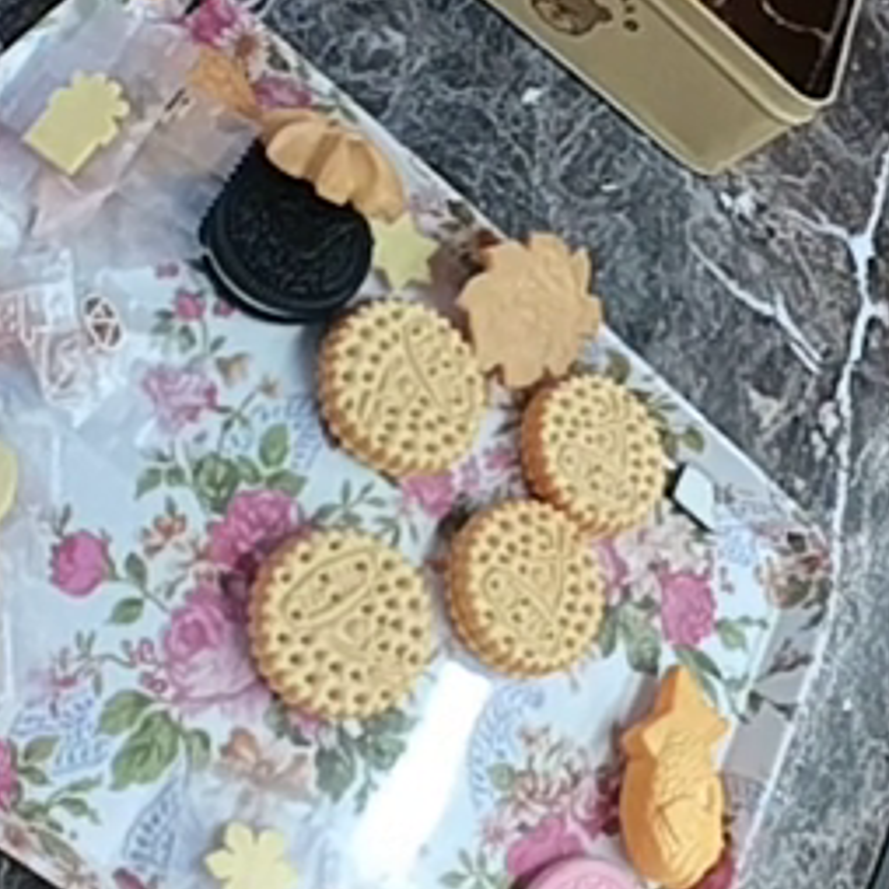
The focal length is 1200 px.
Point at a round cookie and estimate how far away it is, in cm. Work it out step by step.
Position in the image: (593, 456)
Endpoints: (570, 378), (614, 533)
Apparent size = sqrt((614 - 570)**2 + (533 - 378)**2) = 161 px
Physical size ~ 4.6 cm
Depth = focal length * physical size / apparent size = 1200 * 4.6 / 161 = 34.3 cm
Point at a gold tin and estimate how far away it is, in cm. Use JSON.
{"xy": [740, 64], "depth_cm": 37.8}
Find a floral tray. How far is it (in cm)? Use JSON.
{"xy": [124, 722], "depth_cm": 26.1}
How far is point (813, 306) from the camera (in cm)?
44.0
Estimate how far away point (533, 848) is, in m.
0.306
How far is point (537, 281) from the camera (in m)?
0.337
